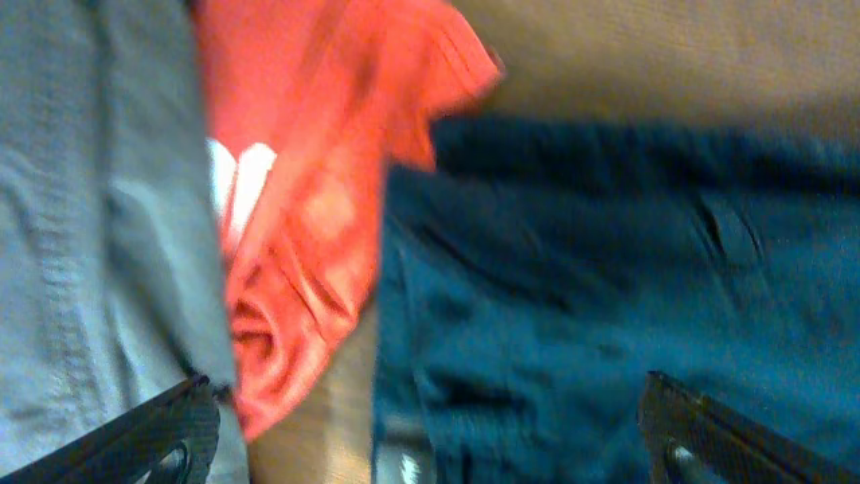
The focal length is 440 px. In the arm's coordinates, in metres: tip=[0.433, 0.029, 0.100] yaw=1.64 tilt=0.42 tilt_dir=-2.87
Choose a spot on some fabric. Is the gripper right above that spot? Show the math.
Fabric: pixel (608, 253)
Going straight down, the gripper lands at: (449, 310)
Gap right in the image ~ 0.069 m
Gap up in the image ~ 0.026 m
Image right, in the arm's axes = (cos(yaw), sin(yaw)) = (cos(1.64), sin(1.64)) = (-0.069, 0.998)
Image up, in the arm's axes = (-sin(yaw), cos(yaw)) = (-0.998, -0.069)
Move = gap right * image right + gap up * image up = 0.069 * (-0.069, 0.998) + 0.026 * (-0.998, -0.069) = (-0.031, 0.067) m
New position = tip + move = (0.433, 0.029) + (-0.031, 0.067) = (0.402, 0.096) m
Length of the move = sqrt((-0.031)**2 + 0.067**2) = 0.074 m
Lined up (within 0.02 m)? 0.074 >= 0.02, so no
